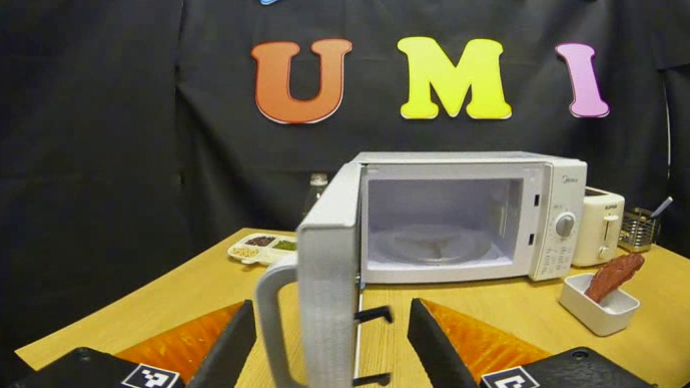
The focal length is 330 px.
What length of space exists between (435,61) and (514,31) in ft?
1.044

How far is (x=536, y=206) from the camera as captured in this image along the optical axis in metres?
0.464

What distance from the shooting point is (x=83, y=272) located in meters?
0.585

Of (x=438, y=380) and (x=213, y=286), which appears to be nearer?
(x=438, y=380)

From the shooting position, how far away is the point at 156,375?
6.8cm

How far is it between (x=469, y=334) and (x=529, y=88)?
0.982 meters

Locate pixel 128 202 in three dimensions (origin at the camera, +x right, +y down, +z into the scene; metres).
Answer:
(-0.580, 0.039, 0.723)

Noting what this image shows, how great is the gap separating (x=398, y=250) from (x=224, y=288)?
334mm

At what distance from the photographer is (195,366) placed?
8.5cm

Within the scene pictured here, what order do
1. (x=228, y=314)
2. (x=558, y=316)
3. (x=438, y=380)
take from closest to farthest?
(x=438, y=380) < (x=228, y=314) < (x=558, y=316)

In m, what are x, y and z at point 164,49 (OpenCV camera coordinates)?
(-0.548, -0.480, 0.762)

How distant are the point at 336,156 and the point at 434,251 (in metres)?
0.447

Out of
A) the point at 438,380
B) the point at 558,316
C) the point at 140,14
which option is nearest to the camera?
the point at 438,380

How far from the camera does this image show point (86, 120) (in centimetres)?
58.0

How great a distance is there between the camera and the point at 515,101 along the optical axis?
847 millimetres

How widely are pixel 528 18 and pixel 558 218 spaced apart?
32.31 inches

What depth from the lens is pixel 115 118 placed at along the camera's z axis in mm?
660

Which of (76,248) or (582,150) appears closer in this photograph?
(76,248)

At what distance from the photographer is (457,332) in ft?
0.382

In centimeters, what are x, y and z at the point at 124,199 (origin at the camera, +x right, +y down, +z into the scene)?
(-58.5, 3.0, 71.0)

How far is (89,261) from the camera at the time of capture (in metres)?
0.605

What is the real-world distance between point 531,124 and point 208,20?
42.84 inches
